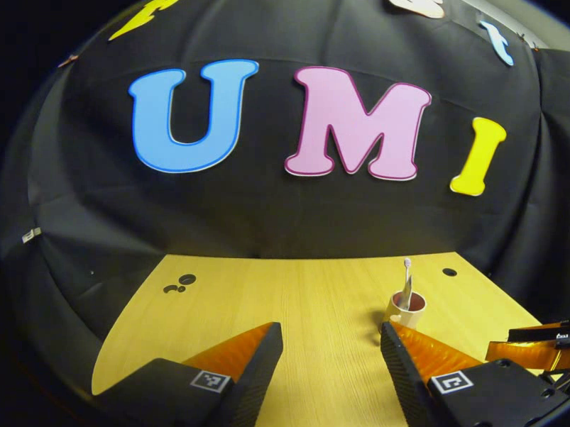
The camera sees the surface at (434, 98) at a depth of 0.45 metres.
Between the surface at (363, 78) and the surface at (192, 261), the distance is 0.77 metres.
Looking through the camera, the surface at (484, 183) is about 0.56 metres away.
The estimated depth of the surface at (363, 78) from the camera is 0.44 metres.
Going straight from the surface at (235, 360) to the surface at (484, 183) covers 0.87 metres.
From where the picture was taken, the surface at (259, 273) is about 0.64 metres away.
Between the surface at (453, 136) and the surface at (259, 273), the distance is 0.74 metres.
